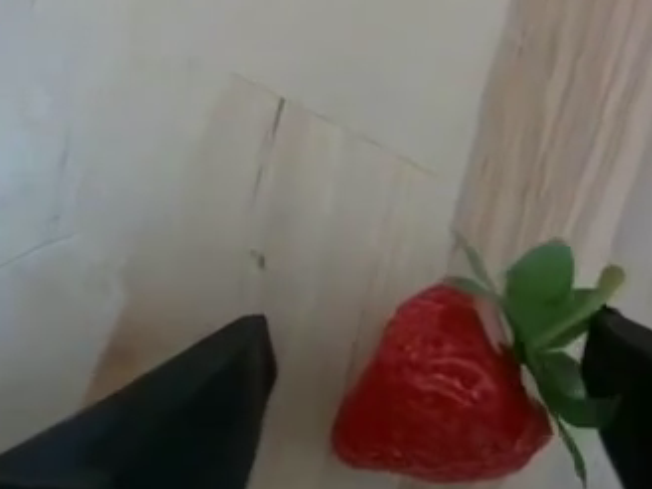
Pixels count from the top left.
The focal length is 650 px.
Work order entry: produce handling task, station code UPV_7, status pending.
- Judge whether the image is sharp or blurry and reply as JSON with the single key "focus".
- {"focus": "blurry"}
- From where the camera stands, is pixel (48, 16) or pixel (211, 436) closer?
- Pixel (211, 436)
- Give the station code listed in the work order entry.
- UPV_7
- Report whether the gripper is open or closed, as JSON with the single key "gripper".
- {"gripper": "open"}
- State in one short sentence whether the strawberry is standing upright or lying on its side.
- The strawberry is lying on its side.
